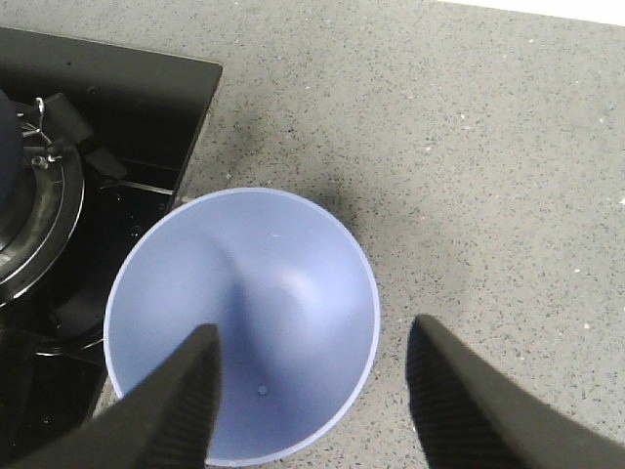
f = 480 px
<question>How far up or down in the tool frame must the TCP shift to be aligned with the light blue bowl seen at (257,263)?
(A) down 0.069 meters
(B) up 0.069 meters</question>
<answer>A</answer>
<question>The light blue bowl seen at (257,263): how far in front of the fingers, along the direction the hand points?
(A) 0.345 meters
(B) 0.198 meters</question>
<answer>B</answer>
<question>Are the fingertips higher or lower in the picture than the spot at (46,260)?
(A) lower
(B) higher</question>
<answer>A</answer>
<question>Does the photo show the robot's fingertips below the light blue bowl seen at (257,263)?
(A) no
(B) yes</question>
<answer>B</answer>
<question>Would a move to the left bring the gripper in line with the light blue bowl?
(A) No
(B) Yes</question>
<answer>B</answer>
